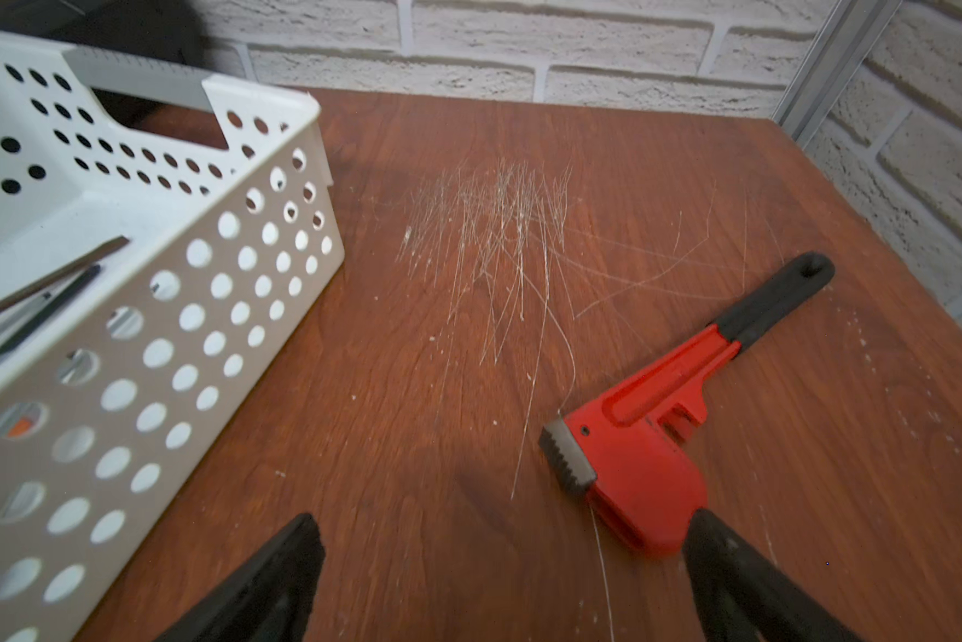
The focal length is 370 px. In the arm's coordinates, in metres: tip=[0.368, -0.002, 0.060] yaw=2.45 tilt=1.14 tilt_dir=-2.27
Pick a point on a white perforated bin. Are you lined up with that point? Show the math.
White perforated bin: at (126, 384)
Spot straight below the gripper: (494, 562)
Error right in the picture ≈ -0.108 m
Error up in the picture ≈ 0.033 m
Picture right, in the arm's axes = (cos(yaw), sin(yaw)) = (cos(2.45), sin(2.45)) = (-0.770, 0.638)
Picture up, in the arm's axes = (-sin(yaw), cos(yaw)) = (-0.638, -0.770)
Move = error right × picture right + error up × picture up = -0.108 × (-0.770, 0.638) + 0.033 × (-0.638, -0.770) = (0.062, -0.094) m
Goal = tip + move = (0.368, -0.002) + (0.062, -0.094) = (0.430, -0.096) m
Distance to move = √(0.062² + (-0.094)²) = 0.113 m
Lined up (within 0.02 m)? 0.113 ≥ 0.02, so no
